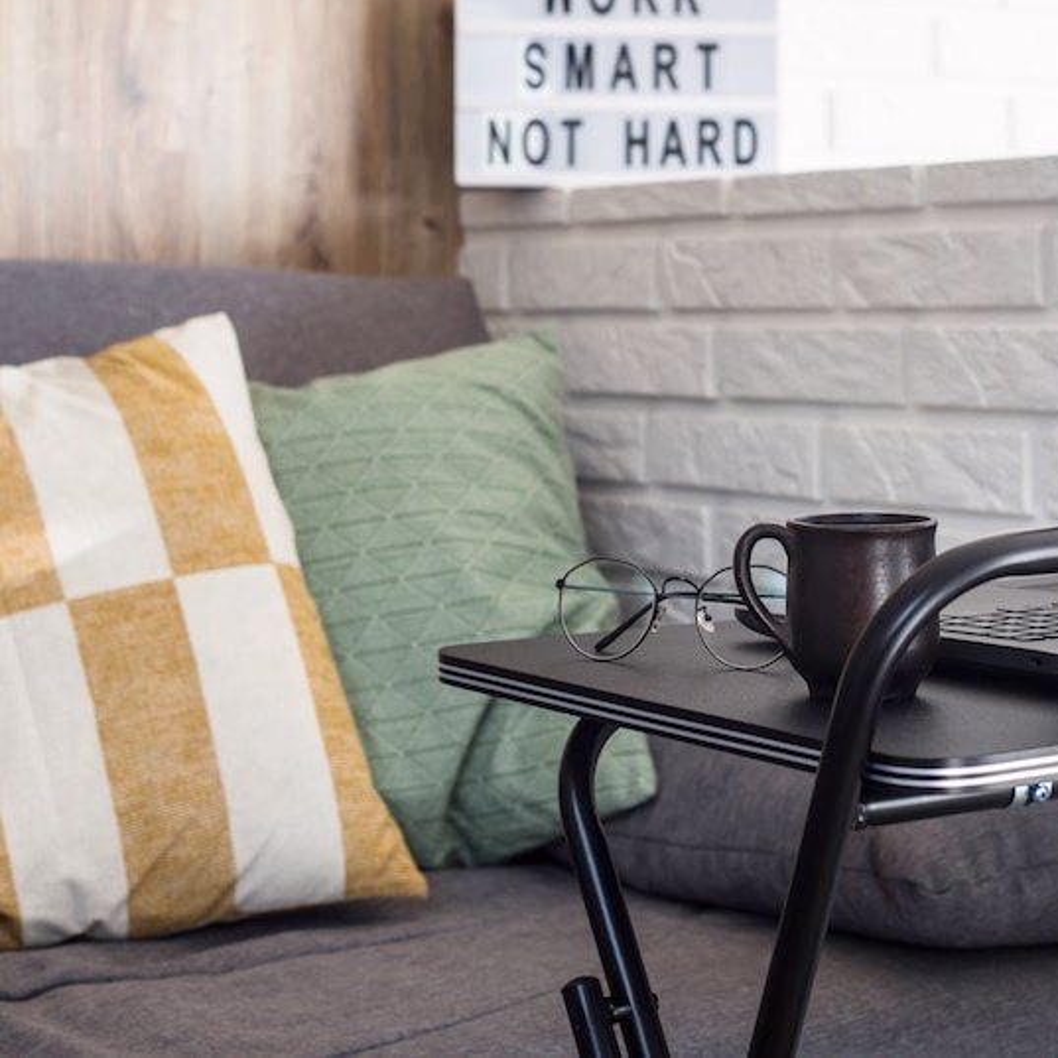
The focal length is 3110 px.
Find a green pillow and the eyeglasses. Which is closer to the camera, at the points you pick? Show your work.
Green pillow: at (442, 572), depth ≈ 231.9 cm
Eyeglasses: at (641, 609), depth ≈ 190.0 cm
Comparison: 190.0 < 231.9
Answer: eyeglasses
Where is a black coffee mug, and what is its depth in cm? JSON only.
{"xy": [840, 590], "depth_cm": 159.8}
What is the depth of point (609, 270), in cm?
269.3
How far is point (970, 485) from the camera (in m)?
2.368
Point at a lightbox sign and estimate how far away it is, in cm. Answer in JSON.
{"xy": [613, 64], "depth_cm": 274.6}
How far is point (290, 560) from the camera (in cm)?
227.1
